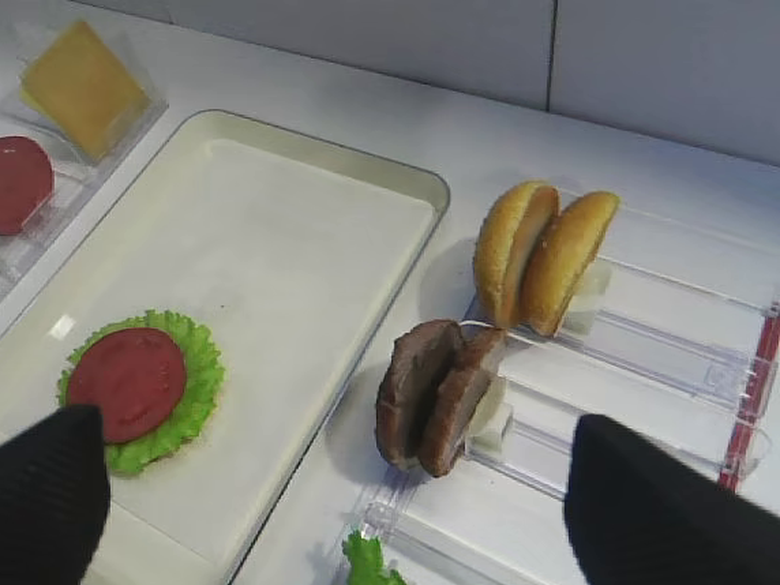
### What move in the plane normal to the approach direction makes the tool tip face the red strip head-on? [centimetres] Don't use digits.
right by twenty-three centimetres / down by sixteen centimetres

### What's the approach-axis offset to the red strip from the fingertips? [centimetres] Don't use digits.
twenty-three centimetres

